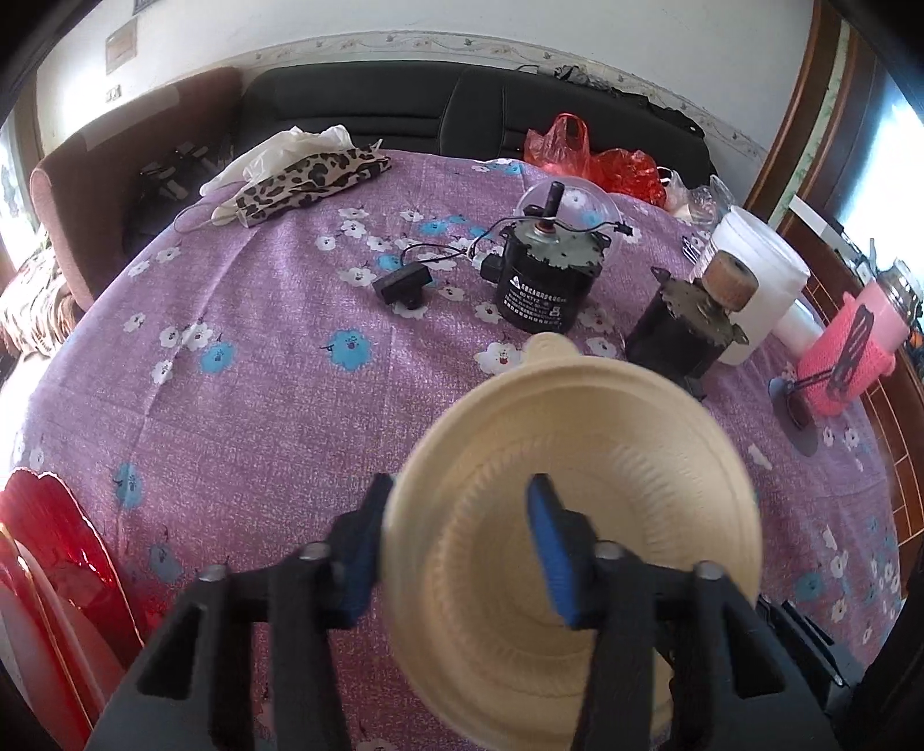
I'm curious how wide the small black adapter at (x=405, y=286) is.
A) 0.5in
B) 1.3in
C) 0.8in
B) 1.3in
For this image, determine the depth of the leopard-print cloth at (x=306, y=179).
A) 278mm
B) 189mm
A) 278mm
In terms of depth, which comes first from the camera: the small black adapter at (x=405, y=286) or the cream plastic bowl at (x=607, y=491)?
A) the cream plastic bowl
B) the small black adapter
A) the cream plastic bowl
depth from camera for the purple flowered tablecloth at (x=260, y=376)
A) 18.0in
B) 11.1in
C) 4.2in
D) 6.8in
D) 6.8in
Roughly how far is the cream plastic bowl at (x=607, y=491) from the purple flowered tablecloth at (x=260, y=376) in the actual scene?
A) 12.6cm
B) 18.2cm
B) 18.2cm
